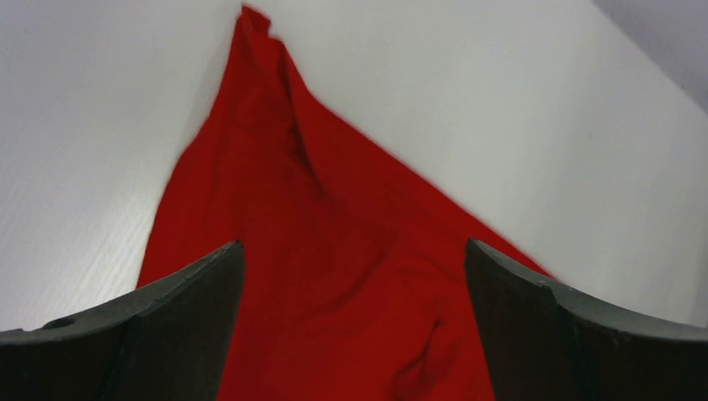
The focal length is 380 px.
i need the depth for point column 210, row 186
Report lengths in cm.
The depth is 29.1 centimetres.
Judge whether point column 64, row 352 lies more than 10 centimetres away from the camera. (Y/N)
N
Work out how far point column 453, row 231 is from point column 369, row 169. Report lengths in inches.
That's roughly 4.2 inches.
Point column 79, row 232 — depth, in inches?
About 10.5 inches from the camera.
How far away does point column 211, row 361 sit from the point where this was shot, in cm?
About 11.3 centimetres.
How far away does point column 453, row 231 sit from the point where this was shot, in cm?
Maybe 37.3 centimetres.
